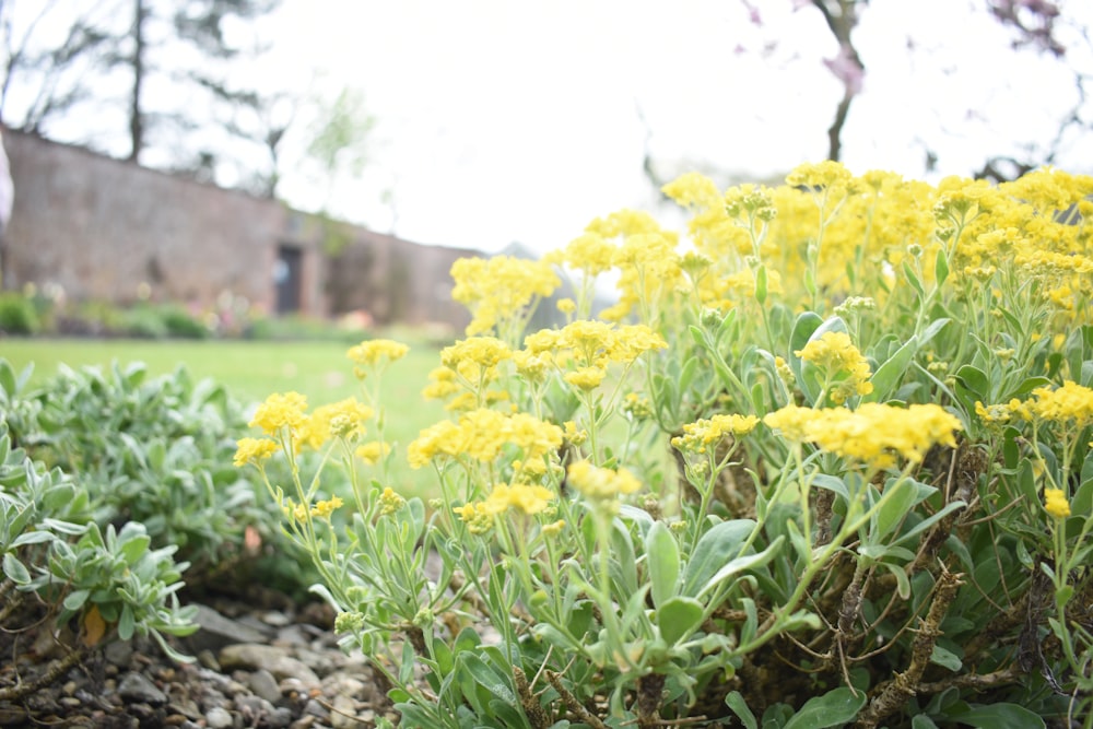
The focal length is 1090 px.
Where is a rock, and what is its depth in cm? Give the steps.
Location: (267, 661)
Edges: (221, 650), (318, 677)
Span in pixels = √((318 − 221)² + (677 − 650)²) = 101 px
Real span ≈ 7.2 cm
Distance = focal length × real span / span in pixels = 1090 × 7.2 / 101 = 77.7 cm
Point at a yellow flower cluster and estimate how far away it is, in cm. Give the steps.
Location: (870, 431)
Edges: (763, 420), (960, 428)
Span in pixels = √((960 − 763)² + (428 − 420)²) = 197 px
Real span ≈ 7.7 cm
Distance = focal length × real span / span in pixels = 1090 × 7.7 / 197 = 42.6 cm
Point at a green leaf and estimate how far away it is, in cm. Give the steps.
Location: (662, 562)
Edges: (658, 520), (669, 642)
Span in pixels = √((669 − 658)² + (642 − 520)²) = 122 px
Real span ≈ 5.4 cm
Distance = focal length × real span / span in pixels = 1090 × 5.4 / 122 = 48.2 cm
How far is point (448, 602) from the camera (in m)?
0.607
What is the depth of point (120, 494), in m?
0.795
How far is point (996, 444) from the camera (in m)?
0.555
